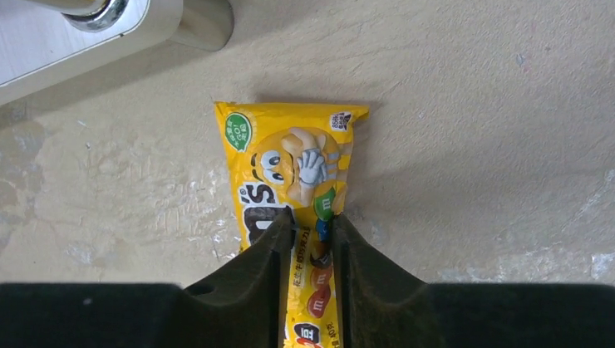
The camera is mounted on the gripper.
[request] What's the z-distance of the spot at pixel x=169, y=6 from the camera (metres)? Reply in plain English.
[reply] The spot at pixel x=169, y=6 lies at roughly 0.111 metres from the camera.
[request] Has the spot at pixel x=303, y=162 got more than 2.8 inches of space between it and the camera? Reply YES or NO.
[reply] YES.
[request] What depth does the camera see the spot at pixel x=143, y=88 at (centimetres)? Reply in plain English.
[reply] The distance from the camera to the spot at pixel x=143, y=88 is 18.9 centimetres.
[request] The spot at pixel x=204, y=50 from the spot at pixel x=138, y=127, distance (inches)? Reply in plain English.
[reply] The spot at pixel x=138, y=127 lies at a distance from the spot at pixel x=204, y=50 of about 2.3 inches.
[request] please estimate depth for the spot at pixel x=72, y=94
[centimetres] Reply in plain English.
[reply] The spot at pixel x=72, y=94 appears at a camera distance of 20.6 centimetres.
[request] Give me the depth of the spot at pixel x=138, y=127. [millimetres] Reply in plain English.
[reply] The range from the camera to the spot at pixel x=138, y=127 is 194 millimetres.
